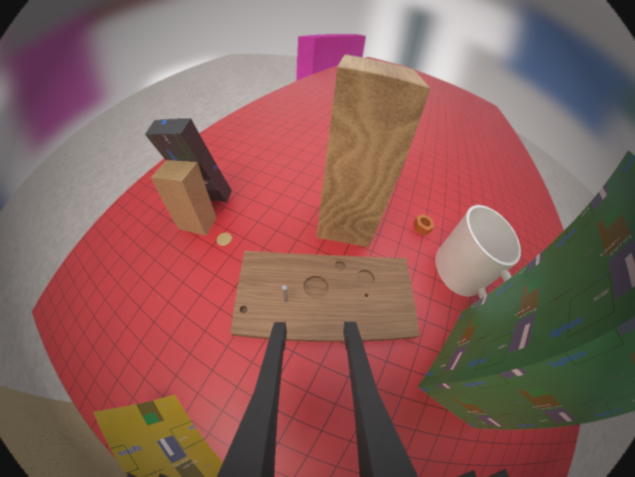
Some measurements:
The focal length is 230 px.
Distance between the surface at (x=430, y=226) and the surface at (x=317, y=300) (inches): 7
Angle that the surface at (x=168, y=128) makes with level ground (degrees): 20
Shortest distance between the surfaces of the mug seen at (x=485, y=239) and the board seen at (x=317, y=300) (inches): 2
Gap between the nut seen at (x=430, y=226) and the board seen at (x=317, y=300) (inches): 2
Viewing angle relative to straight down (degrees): 36
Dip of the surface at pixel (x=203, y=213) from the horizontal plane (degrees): 90
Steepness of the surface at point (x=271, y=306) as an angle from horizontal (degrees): 0
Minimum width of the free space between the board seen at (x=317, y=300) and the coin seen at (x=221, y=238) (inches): 1
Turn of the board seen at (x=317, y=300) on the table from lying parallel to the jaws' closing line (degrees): 1
